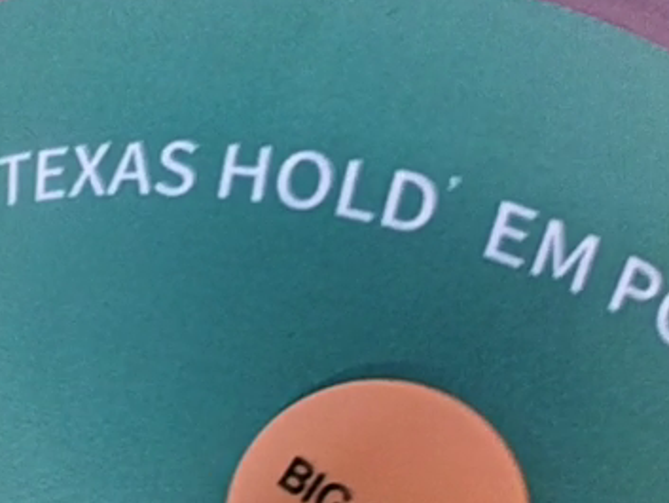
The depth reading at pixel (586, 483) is 3.8 inches.
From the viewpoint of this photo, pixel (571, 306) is 4.1 inches away.
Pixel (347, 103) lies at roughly 4.6 inches from the camera.
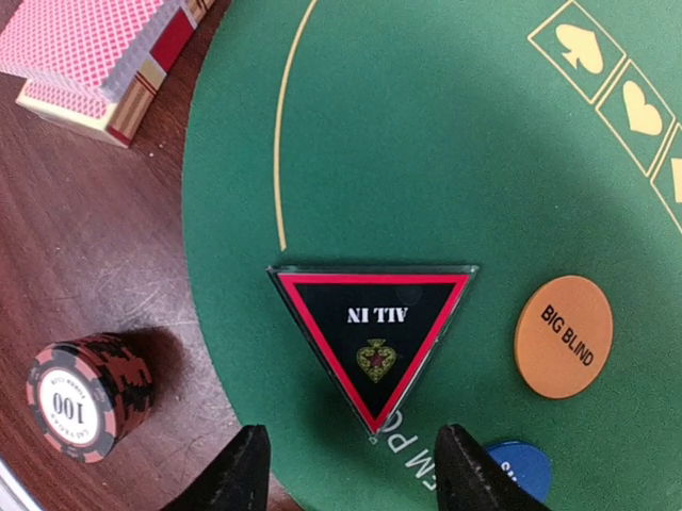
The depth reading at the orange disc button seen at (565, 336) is 4.7 inches.
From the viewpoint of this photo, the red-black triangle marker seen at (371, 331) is 4.4 inches away.
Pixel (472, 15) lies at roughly 5.1 inches from the camera.
